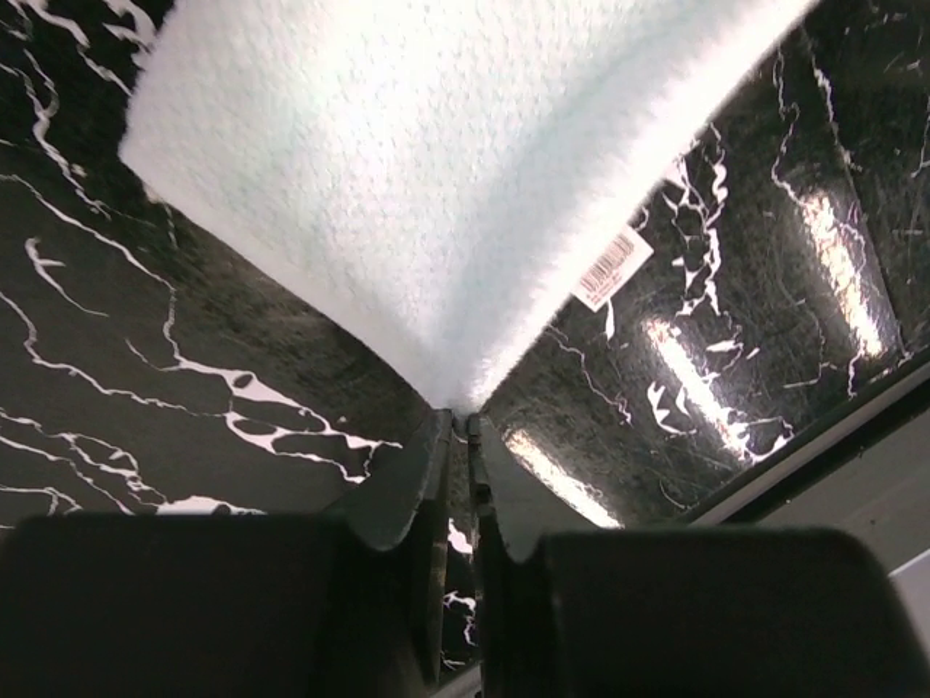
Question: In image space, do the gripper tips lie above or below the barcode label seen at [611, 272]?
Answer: Below.

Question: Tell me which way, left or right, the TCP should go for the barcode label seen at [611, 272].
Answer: Right.

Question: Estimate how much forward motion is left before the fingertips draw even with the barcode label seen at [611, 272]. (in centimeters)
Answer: 7.2 cm.

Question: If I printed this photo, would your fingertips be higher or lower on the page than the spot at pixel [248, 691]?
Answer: Higher.

